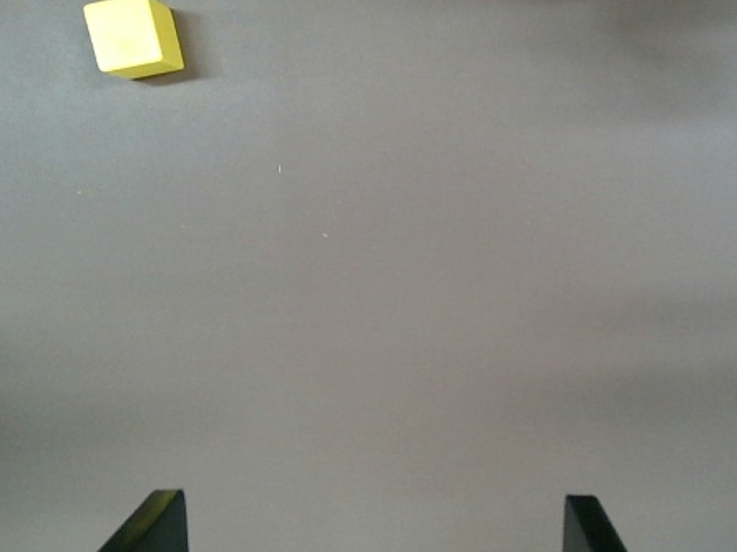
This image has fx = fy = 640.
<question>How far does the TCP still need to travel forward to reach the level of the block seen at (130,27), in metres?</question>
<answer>0.336 m or so.</answer>
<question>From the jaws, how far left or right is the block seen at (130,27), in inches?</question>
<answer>8.0 in to the left, more or less.</answer>
